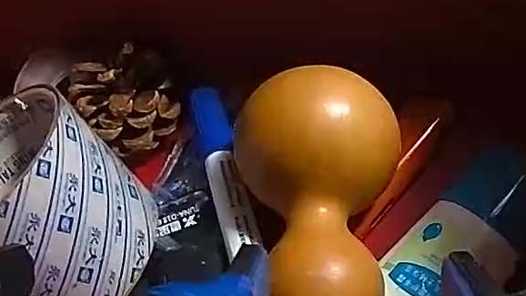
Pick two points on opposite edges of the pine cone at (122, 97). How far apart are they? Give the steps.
Real size ~ 4.0 cm
Opposite edges: (108, 61), (144, 152)
Size in pixels = sqrt((144 - 108)**2 + (152 - 61)**2) = 98 px
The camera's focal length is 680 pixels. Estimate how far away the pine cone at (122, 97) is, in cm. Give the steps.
Distance = focal length * real size / size in pixels = 680 * 4.0 / 98 = 27.8 cm
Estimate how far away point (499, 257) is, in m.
0.23
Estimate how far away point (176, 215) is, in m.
0.25
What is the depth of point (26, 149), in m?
0.26
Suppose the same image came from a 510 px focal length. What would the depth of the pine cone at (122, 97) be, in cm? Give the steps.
Distance = focal length * real size / size in pixels = 510 * 4.0 / 98 = 20.8 cm
